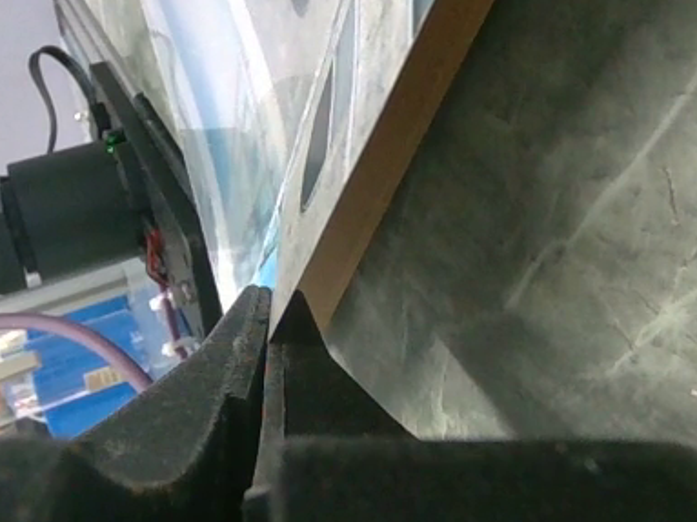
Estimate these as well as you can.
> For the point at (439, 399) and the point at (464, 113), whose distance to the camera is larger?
The point at (439, 399)
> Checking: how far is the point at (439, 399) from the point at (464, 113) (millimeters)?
64 millimetres
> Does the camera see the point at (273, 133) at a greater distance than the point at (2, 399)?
No
